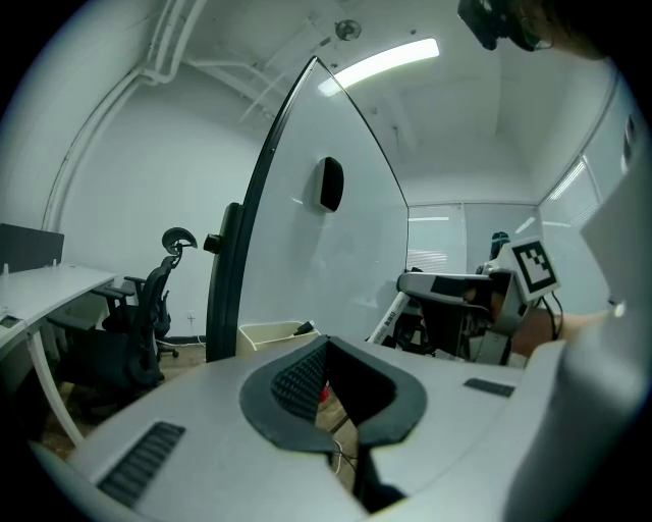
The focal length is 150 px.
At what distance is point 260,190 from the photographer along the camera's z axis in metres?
0.209

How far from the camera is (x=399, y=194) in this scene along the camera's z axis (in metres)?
0.912

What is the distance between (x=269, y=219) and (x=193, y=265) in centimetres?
188.2

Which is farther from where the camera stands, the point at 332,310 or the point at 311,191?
the point at 332,310

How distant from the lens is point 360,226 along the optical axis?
468 millimetres

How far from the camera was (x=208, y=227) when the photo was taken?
1.540 m

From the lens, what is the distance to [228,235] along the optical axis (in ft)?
0.570

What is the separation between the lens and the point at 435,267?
6.404ft

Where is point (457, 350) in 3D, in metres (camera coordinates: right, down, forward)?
(0.174, 0.118, 0.149)

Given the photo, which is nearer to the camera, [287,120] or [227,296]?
[227,296]

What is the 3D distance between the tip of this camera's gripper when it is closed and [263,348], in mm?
122

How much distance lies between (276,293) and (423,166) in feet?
10.615

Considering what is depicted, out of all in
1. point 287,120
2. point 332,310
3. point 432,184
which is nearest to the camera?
point 287,120

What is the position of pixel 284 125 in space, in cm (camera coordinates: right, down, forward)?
(-7.7, -25.0, 22.6)

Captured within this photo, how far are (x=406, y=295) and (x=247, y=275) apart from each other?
8.50 inches

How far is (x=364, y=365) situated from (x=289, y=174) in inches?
11.31

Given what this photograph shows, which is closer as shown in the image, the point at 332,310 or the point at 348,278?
the point at 332,310

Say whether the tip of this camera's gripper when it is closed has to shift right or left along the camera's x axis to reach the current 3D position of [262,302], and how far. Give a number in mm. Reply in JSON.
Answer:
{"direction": "left", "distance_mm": 107}

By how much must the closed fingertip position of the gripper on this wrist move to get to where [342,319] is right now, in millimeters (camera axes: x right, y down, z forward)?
(39, 113, 306)

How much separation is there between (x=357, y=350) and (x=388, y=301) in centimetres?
79.9

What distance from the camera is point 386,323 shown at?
0.573 ft

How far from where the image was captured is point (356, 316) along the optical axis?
48.1 centimetres

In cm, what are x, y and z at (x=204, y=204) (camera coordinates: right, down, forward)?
(-142.5, -66.0, 146.6)

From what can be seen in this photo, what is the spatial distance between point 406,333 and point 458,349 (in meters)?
1.730

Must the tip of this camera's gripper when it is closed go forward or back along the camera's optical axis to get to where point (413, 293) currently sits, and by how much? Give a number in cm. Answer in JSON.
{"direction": "forward", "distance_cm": 5.5}

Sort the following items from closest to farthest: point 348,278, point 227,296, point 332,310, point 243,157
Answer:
point 227,296, point 332,310, point 348,278, point 243,157

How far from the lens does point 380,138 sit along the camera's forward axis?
231.4cm
